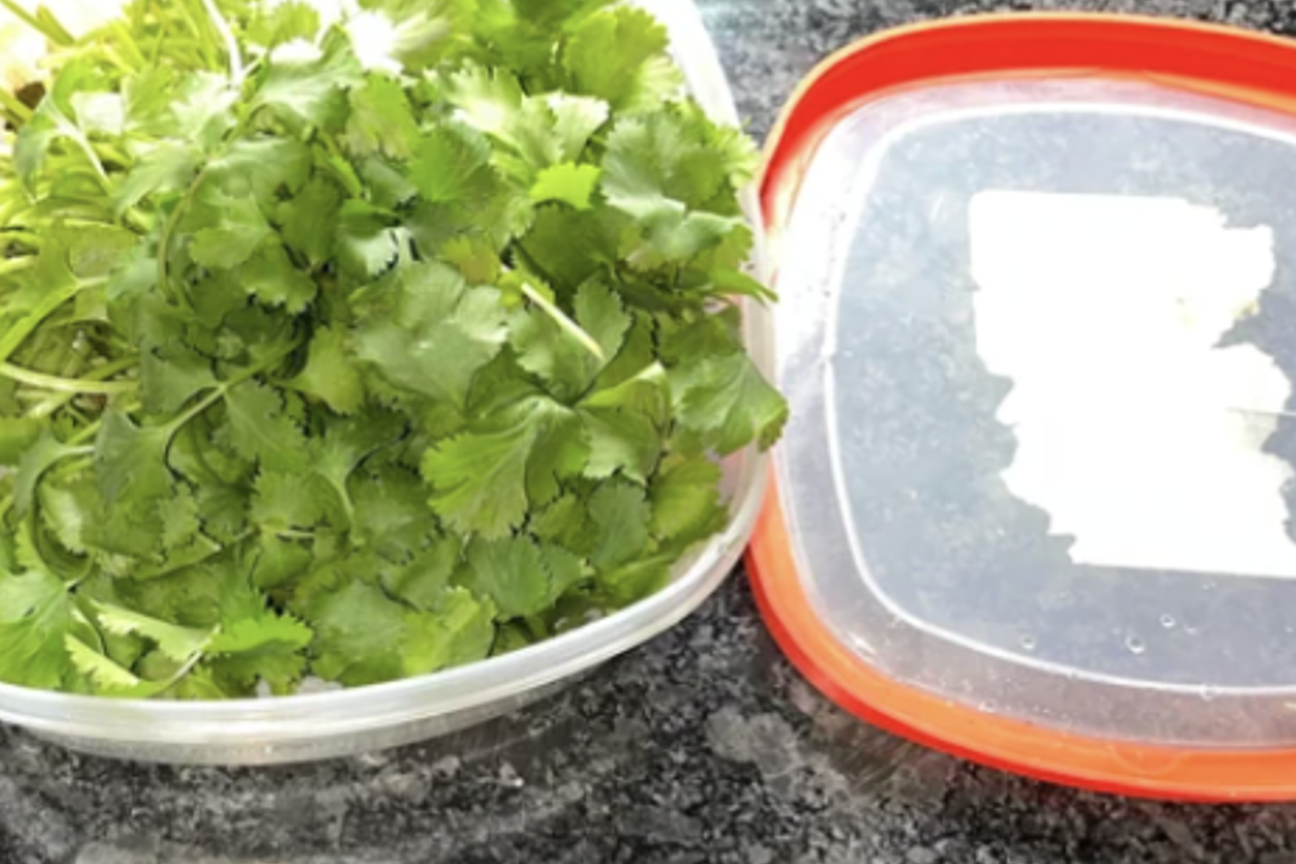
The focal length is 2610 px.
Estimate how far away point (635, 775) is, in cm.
56.3
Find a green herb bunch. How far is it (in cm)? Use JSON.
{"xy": [315, 307], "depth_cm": 49.9}
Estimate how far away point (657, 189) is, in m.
0.50
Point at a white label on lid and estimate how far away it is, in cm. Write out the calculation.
Position in the image: (1134, 377)
Edge pixels: (1050, 194), (1224, 570)
Apparent span = sqrt((1224 - 1050)^2 + (570 - 194)^2) = 414 px
Physical span: about 9.0 cm
Distance from the camera = focal length * physical span / apparent span = 2610 * 9.0 / 414 = 56.7 cm
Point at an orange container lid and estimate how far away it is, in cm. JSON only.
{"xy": [1173, 410], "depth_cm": 56.7}
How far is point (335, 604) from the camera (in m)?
0.51
